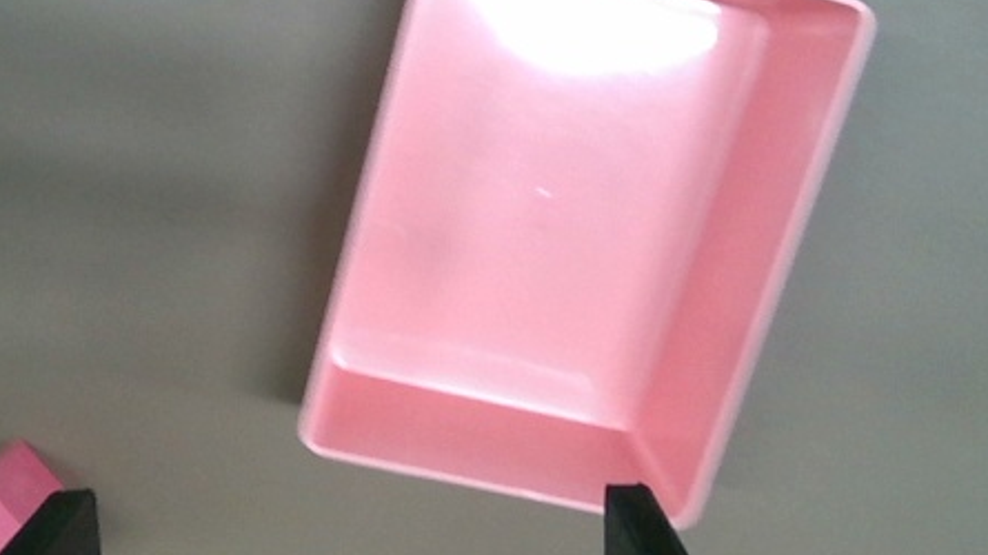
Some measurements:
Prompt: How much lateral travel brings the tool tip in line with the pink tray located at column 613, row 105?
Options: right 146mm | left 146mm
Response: right 146mm

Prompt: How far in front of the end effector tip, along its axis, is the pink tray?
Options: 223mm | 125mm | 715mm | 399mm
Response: 399mm

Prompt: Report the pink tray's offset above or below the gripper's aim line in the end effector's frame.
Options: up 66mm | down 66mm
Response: up 66mm

